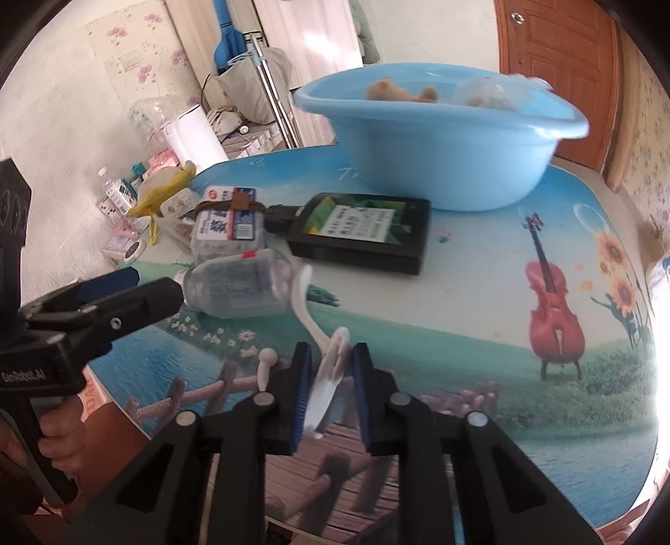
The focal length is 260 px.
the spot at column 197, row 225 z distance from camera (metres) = 0.165
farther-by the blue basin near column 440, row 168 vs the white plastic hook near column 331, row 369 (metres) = 0.022
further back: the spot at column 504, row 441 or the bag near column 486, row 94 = bag near column 486, row 94
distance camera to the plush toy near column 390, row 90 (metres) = 0.108
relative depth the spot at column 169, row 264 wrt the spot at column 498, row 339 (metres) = 0.108
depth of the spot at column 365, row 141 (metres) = 0.149
